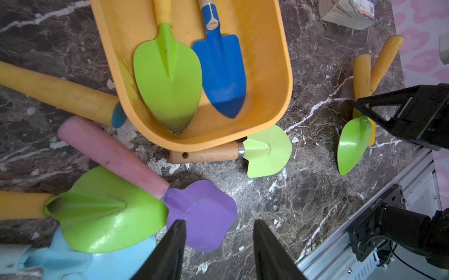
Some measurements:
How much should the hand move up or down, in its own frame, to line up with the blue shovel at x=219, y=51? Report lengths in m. Up by 0.091 metres
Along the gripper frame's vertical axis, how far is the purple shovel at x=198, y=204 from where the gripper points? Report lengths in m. Down by 0.047 metres
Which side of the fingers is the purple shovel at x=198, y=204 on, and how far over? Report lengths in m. Left by 0.022 metres
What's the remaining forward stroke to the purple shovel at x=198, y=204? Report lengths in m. 0.059 metres
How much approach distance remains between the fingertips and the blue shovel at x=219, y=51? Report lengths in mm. 155 millimetres
